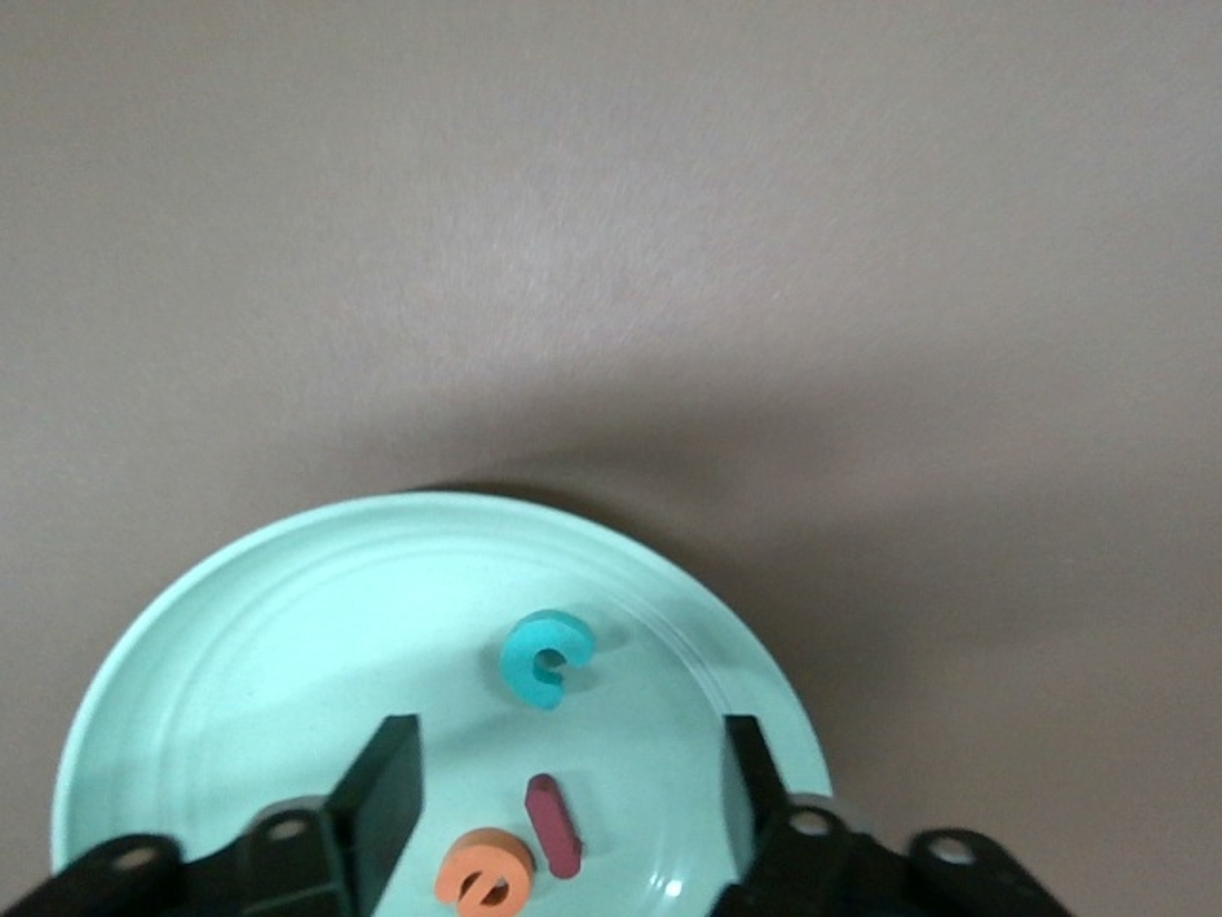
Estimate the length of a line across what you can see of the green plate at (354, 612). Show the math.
True size ≈ 17.2 cm
Edge pixels: (84, 699), (800, 708)
Apparent size = √((800 − 84)² + (708 − 699)²) = 716 px
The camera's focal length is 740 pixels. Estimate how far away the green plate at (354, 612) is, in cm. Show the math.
Distance = focal length × true size / apparent size = 740 × 17.2 / 716 = 17.8 cm
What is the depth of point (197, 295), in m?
0.190
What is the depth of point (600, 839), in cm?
20.7
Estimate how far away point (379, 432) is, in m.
0.196
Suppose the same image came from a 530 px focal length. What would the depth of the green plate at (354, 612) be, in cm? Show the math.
Distance = focal length × true size / apparent size = 530 × 17.2 / 716 = 12.7 cm
